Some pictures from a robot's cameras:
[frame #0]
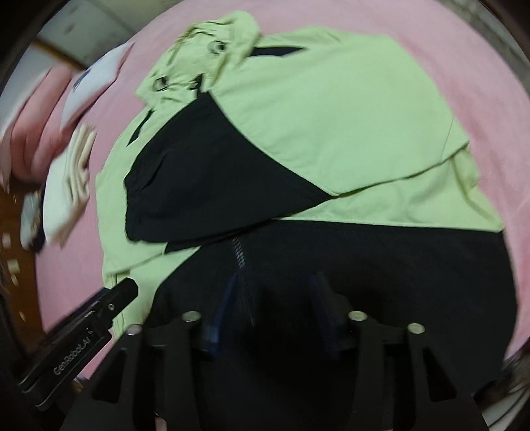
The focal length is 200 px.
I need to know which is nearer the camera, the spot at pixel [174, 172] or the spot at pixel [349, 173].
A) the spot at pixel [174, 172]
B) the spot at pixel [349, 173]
B
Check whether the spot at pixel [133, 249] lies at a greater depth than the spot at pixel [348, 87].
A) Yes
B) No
A
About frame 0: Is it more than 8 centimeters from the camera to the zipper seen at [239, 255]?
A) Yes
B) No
A
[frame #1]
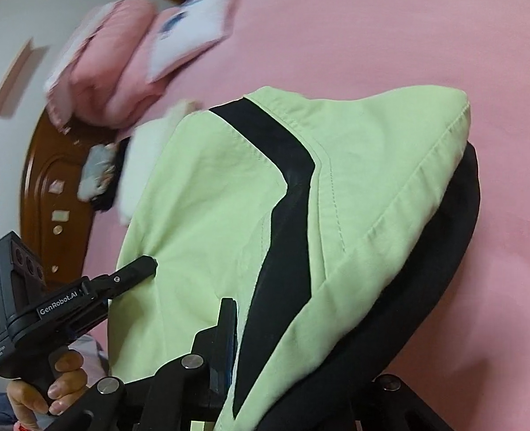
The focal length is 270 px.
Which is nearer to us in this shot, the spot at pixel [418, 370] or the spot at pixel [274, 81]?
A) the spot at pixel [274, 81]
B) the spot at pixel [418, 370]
B
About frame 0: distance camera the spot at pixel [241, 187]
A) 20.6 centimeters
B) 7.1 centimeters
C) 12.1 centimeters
A
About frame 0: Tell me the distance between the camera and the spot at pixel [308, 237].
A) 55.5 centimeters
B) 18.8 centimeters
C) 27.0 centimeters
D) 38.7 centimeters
B
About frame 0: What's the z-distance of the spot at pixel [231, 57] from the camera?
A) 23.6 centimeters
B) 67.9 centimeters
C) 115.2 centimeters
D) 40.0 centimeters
A
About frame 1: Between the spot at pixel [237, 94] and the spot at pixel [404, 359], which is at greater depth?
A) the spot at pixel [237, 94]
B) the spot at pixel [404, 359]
A
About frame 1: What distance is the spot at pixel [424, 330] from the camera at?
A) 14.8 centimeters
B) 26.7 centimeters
B
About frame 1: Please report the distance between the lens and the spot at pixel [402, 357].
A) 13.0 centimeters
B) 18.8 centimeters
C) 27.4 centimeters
C
